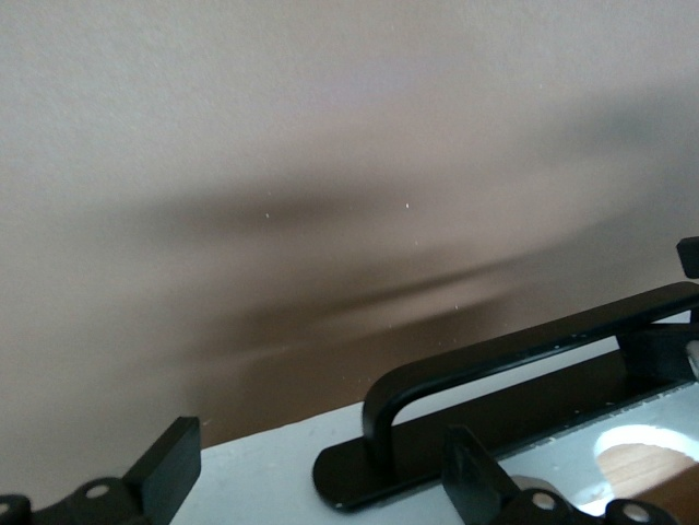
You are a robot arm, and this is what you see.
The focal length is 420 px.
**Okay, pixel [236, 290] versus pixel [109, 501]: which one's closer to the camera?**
Pixel [109, 501]

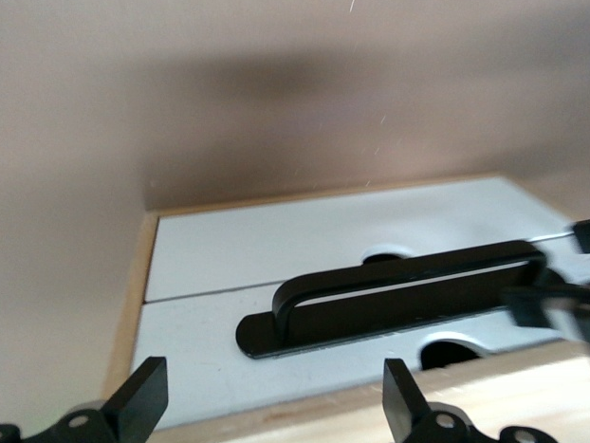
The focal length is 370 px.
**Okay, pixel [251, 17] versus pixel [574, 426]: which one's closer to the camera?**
Pixel [574, 426]

